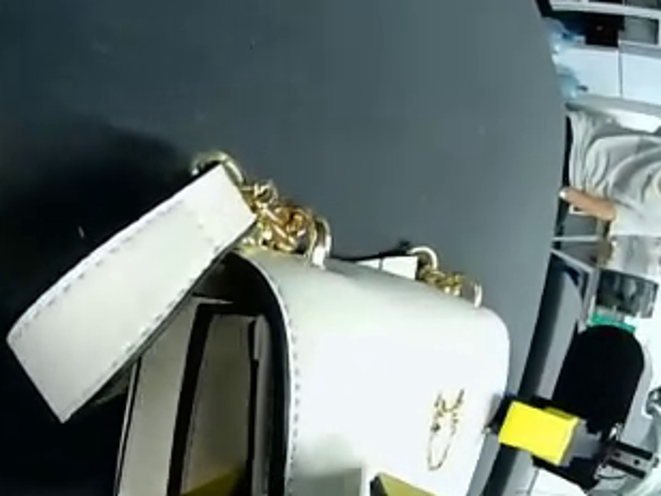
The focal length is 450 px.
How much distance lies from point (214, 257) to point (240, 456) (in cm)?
4.9

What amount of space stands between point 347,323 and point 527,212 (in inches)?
16.82

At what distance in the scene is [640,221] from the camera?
4.655 feet

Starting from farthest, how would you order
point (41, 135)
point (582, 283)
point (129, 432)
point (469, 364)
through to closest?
point (582, 283) > point (469, 364) > point (129, 432) > point (41, 135)

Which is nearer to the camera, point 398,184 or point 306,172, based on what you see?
point 306,172

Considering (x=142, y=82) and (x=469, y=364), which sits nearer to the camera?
(x=142, y=82)

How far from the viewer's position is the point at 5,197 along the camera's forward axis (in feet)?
0.26

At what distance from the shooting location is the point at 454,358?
16.8 centimetres

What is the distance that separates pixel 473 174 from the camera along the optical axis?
308 millimetres

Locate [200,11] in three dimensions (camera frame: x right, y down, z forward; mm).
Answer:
(-36, -69, 114)

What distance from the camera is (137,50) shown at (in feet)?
0.33

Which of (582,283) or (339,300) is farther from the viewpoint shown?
(582,283)

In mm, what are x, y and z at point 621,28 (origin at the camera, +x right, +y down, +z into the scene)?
(2341, -1883, 2812)

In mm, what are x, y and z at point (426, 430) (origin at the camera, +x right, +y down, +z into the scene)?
(35, 64, 150)

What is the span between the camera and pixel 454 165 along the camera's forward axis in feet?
0.91

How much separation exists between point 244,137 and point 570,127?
158.0cm

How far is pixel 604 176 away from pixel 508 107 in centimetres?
136.6

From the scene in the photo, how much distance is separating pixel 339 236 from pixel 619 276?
4.70 m

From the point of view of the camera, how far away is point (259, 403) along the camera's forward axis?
9.7cm

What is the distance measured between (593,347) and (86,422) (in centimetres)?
32.0

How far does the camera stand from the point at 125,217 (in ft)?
0.35

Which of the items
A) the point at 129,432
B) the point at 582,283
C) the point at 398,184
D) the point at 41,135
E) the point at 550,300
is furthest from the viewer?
the point at 582,283

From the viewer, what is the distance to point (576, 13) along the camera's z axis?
2920mm
